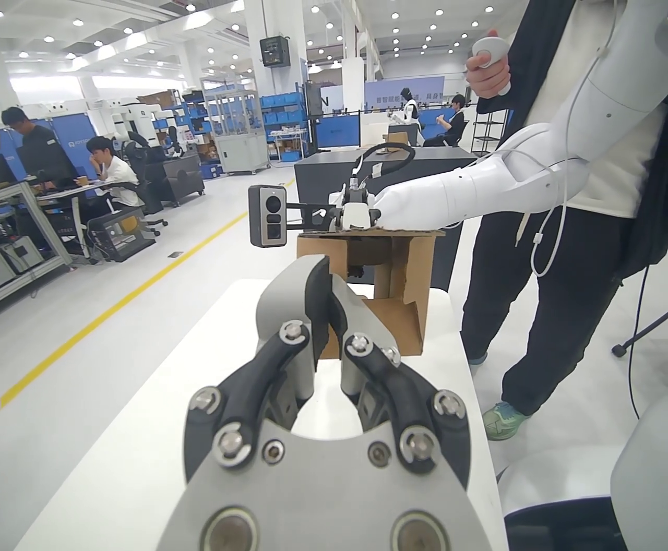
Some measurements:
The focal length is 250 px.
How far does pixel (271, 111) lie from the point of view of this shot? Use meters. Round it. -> 5.78 meters.
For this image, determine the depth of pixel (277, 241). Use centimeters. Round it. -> 28 centimeters.
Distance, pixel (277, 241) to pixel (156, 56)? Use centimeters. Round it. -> 803 centimeters.
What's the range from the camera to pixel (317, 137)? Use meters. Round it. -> 6.11 meters.
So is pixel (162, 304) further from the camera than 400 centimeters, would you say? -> No.
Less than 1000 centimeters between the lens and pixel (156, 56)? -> Yes.
